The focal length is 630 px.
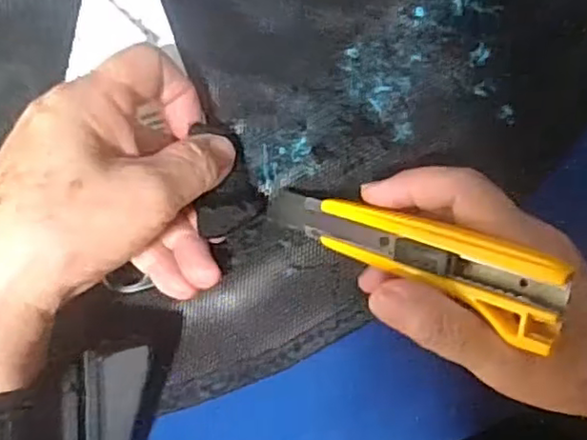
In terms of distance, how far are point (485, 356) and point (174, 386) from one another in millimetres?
162

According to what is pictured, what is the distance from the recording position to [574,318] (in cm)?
25.0

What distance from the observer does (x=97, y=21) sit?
0.347 meters

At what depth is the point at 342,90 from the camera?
0.339m

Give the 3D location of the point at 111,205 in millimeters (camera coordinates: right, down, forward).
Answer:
(-66, -5, 267)

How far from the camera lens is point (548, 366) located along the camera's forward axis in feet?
0.821

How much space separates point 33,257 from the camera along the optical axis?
0.846 feet

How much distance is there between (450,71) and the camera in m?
0.336

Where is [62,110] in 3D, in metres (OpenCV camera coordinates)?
(-0.086, -0.042, 0.278)

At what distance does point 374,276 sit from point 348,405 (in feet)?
0.247

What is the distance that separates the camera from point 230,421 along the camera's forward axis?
1.092 ft

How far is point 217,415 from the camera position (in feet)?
1.095

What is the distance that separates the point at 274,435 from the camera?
1.082 feet

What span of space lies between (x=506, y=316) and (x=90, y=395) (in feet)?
0.606

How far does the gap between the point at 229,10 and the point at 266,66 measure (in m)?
0.035

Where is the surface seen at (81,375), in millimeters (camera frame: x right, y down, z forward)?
(-87, 69, 296)

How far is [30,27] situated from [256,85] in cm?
11.0
